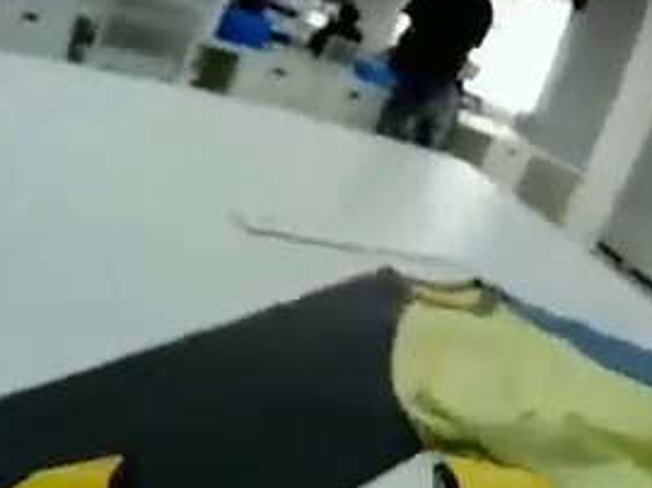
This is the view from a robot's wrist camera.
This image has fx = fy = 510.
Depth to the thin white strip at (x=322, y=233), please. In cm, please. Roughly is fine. 52 centimeters
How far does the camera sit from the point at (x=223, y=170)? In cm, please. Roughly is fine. 58 centimeters
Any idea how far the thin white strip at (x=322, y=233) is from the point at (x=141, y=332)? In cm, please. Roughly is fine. 26 centimeters
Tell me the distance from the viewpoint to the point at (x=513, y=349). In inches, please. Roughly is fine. 17 inches
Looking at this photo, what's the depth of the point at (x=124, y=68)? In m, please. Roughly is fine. 2.01 meters
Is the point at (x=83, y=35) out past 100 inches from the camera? no
